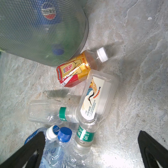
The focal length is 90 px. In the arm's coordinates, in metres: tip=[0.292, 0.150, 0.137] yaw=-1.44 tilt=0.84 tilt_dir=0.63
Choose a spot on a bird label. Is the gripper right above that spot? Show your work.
Bird label: at (98, 94)
Going straight down, the gripper lands at: (118, 121)
Offset right in the image: about -0.020 m
Offset up in the image: about 0.049 m
Image right, in the arm's axes = (cos(yaw), sin(yaw)) = (cos(-1.44), sin(-1.44)) = (0.130, -0.991)
Image up, in the arm's axes = (-sin(yaw), cos(yaw)) = (0.991, 0.130)
Move = offset right * image right + offset up * image up = -0.020 * (0.130, -0.991) + 0.049 * (0.991, 0.130) = (0.046, 0.026) m
New position = tip + move = (0.292, 0.150) + (0.046, 0.026) = (0.338, 0.176) m
Length of the move = sqrt(0.046^2 + 0.026^2) = 0.053 m
Lined up (within 0.02 m)? 0.053 >= 0.02, so no
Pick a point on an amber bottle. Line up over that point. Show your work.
Amber bottle: at (76, 69)
Going straight down, the gripper lands at: (118, 121)
Offset right in the image: about -0.075 m
Offset up in the image: about 0.107 m
Image right, in the arm's axes = (cos(yaw), sin(yaw)) = (cos(-1.44), sin(-1.44)) = (0.130, -0.991)
Image up, in the arm's axes = (-sin(yaw), cos(yaw)) = (0.991, 0.130)
Move = offset right * image right + offset up * image up = -0.075 * (0.130, -0.991) + 0.107 * (0.991, 0.130) = (0.096, 0.088) m
New position = tip + move = (0.292, 0.150) + (0.096, 0.088) = (0.388, 0.238) m
Length of the move = sqrt(0.096^2 + 0.088^2) = 0.130 m
Lined up to begin with (within 0.02 m)? 0.130 >= 0.02, so no
